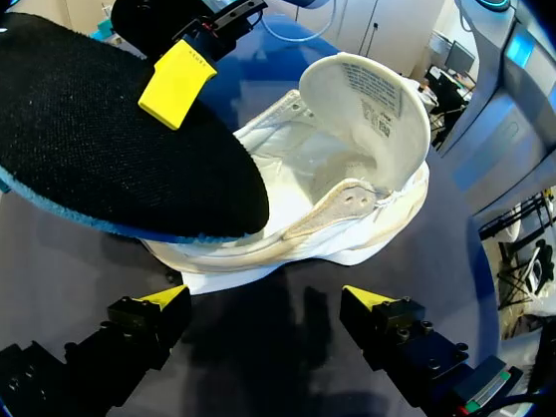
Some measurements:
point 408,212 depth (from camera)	17.1 cm.
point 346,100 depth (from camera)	10.2 cm.
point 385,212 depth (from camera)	16.4 cm.
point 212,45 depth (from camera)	10.6 cm.
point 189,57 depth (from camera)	6.9 cm.
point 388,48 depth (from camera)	158.5 cm.
